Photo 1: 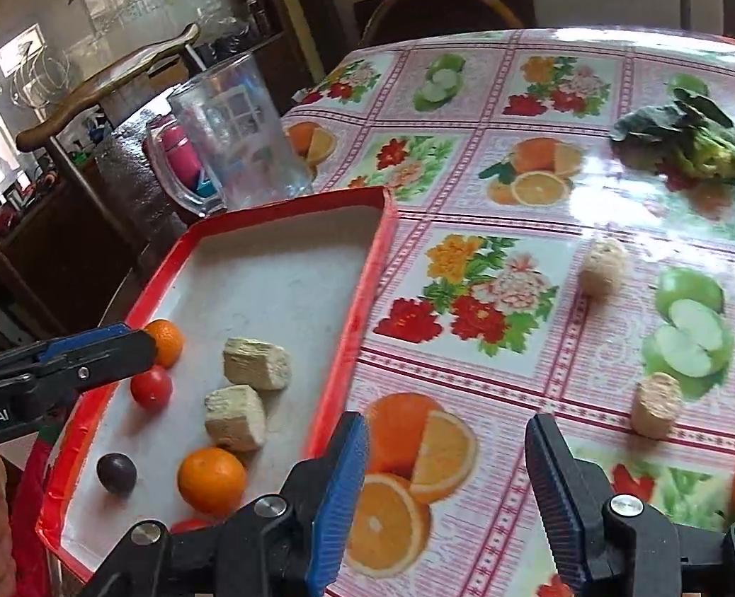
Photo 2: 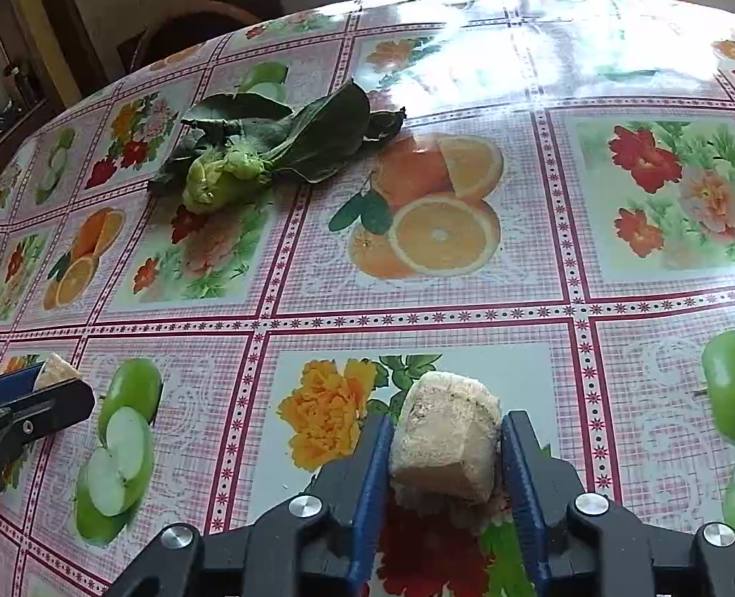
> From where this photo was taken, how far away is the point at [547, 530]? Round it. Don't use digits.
Seven centimetres.
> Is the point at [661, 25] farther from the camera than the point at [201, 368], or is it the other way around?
The point at [661, 25].
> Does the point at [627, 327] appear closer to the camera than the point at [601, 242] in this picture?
Yes.
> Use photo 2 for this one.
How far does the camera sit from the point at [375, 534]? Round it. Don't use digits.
Eight centimetres.
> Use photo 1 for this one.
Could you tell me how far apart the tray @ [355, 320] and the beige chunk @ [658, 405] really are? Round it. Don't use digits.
Sixteen centimetres.
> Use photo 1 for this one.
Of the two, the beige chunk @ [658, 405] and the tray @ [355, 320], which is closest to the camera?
The beige chunk.
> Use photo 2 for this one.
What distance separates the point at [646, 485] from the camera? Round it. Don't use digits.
Ten centimetres.
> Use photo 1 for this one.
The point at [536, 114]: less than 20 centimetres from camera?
No.
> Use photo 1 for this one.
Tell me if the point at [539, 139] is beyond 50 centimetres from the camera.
No.
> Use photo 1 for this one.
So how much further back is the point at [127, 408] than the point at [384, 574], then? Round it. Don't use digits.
Thirteen centimetres.
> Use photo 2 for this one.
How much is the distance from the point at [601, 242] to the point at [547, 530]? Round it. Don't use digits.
Thirteen centimetres.
